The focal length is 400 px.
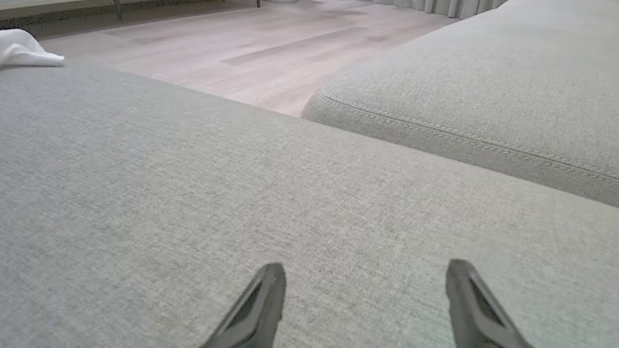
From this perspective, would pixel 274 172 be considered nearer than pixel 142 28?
Yes

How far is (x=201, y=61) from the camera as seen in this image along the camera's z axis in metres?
1.81

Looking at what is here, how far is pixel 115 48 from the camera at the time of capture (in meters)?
1.90

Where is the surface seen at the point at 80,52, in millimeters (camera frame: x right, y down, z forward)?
(-908, -473, 1818)

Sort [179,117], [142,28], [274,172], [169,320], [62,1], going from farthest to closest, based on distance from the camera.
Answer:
[142,28], [62,1], [179,117], [274,172], [169,320]

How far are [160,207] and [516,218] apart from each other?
0.16m

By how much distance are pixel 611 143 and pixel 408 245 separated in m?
0.32

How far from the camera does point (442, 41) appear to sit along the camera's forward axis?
24.99 inches

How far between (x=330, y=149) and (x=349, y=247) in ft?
0.34

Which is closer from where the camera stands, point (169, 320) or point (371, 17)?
point (169, 320)

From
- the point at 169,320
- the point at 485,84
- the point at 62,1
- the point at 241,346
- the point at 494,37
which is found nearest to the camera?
the point at 241,346

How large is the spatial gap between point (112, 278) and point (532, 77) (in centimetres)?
48.9

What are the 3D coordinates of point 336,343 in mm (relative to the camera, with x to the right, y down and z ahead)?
(8, 50, 114)

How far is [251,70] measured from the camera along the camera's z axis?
1.73 metres

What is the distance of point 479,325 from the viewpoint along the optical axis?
0.252 feet

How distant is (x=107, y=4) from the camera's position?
2.50m

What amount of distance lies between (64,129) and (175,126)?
58 millimetres

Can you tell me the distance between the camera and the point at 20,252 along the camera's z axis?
0.483 feet

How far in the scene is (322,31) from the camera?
8.064 ft

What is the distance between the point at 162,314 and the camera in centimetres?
12.3

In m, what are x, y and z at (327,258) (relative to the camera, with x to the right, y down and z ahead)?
(0.007, 0.031, 0.148)

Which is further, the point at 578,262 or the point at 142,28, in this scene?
the point at 142,28

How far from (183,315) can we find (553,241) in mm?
157
